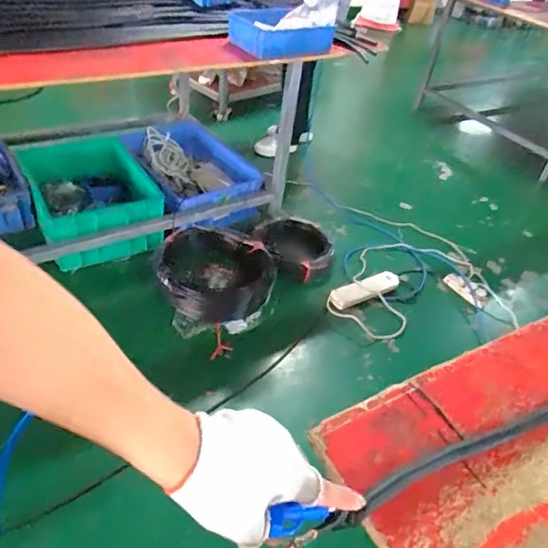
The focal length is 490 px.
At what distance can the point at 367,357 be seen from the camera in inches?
63.33

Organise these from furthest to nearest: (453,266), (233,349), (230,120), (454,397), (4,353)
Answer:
(230,120) → (453,266) → (233,349) → (454,397) → (4,353)

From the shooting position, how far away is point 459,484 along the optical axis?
48.4 centimetres

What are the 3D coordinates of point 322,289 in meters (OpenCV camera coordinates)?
(0.173, 0.057, 1.763)

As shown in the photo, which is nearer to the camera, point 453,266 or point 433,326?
point 433,326

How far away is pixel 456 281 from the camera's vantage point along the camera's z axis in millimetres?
1877

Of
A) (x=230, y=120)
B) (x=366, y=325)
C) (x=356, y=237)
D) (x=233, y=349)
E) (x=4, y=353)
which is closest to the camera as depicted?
(x=4, y=353)

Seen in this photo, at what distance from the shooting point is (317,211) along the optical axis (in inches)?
88.19

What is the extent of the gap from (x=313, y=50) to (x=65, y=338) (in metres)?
1.391

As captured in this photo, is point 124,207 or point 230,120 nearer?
point 124,207

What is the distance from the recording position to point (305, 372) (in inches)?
61.39

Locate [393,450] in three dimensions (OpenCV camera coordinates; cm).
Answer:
(12.4, 18.4, 50.5)

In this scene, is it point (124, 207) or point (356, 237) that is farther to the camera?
point (356, 237)

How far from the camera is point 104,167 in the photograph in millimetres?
1978

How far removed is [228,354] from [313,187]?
3.588ft

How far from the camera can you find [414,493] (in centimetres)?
47.2

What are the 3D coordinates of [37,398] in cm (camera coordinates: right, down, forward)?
(-17.0, 9.0, 34.5)

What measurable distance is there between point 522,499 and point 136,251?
156.1 cm

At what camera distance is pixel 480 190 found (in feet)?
8.239

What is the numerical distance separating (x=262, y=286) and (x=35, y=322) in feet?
4.588

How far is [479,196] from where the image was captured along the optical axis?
2.471 m

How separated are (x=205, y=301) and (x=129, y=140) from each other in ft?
3.243

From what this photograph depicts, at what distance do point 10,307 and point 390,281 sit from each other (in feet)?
5.282
